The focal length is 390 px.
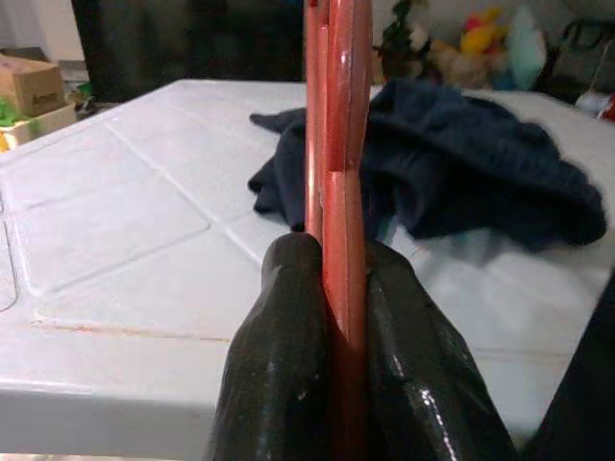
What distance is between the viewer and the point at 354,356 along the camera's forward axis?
0.06 m

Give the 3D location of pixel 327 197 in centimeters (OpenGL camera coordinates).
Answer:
(0.3, 0.7, -8.2)

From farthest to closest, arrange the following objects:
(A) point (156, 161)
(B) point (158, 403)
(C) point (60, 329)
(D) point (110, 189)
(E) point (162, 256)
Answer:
(A) point (156, 161) → (D) point (110, 189) → (E) point (162, 256) → (C) point (60, 329) → (B) point (158, 403)

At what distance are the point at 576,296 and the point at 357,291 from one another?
0.685 ft

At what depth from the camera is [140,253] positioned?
233mm

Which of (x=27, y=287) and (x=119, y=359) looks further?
(x=27, y=287)

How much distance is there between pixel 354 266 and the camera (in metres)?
0.07

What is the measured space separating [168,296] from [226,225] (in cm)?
7.9

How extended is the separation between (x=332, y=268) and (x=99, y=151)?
0.40m

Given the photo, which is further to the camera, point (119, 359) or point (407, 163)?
point (407, 163)

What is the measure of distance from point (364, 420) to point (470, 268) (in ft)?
0.64

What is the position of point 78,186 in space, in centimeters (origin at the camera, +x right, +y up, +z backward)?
(-18.8, 3.4, -31.5)

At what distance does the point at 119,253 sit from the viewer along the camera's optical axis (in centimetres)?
23.2

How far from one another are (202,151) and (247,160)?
5.7cm

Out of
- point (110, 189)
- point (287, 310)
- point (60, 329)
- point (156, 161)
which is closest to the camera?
point (287, 310)

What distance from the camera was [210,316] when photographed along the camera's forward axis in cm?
18.8

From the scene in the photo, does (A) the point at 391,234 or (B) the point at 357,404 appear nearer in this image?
(B) the point at 357,404

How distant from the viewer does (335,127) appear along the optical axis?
85 millimetres

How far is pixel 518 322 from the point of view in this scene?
0.649 feet

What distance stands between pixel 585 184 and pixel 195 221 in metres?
0.25

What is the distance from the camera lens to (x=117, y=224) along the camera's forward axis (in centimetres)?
26.2

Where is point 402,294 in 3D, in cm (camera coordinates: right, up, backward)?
(1.5, -1.1, -6.7)

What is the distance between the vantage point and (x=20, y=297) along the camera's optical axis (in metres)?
0.19
